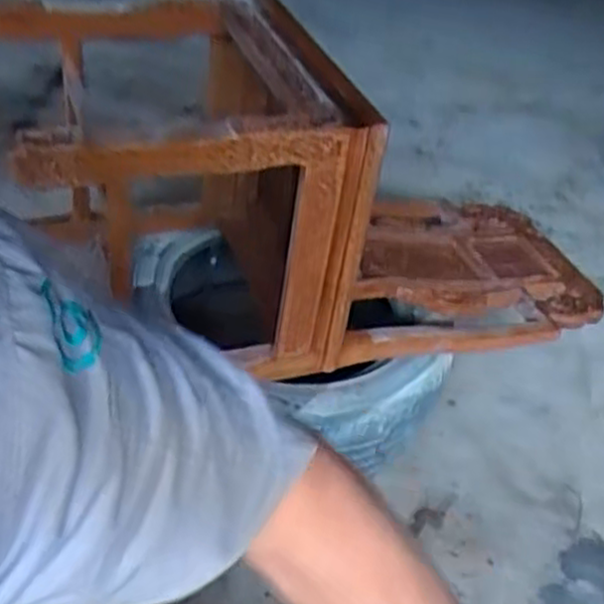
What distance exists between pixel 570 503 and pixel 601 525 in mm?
59

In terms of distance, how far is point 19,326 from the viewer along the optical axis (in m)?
0.247

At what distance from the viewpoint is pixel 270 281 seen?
4.520 feet

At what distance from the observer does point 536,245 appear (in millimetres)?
1468

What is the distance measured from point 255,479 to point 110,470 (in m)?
0.097

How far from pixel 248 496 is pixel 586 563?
3.320ft

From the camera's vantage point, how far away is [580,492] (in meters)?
1.339

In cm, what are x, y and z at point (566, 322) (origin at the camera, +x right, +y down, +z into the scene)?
(46.4, 3.5, 135.4)

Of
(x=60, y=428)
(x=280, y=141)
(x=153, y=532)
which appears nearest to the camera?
(x=60, y=428)

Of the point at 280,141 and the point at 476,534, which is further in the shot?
the point at 476,534

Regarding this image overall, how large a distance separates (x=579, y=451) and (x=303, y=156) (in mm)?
835

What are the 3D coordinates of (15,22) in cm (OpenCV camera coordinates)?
(-40.1, -39.2, 106.1)

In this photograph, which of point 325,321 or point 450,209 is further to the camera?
point 450,209

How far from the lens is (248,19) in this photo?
1148 millimetres

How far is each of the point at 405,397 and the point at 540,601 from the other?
348 millimetres

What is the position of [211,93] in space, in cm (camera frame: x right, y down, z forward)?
(-15.4, -35.4, 129.5)

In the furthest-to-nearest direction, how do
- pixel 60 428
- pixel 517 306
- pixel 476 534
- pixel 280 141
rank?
pixel 517 306, pixel 476 534, pixel 280 141, pixel 60 428

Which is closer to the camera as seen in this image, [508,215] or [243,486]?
[243,486]

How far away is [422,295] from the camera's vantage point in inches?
50.94

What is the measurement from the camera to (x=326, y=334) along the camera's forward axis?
1.094 meters

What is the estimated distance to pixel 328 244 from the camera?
1.010 metres

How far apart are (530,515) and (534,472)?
0.349 ft

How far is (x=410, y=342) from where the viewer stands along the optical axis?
3.841ft
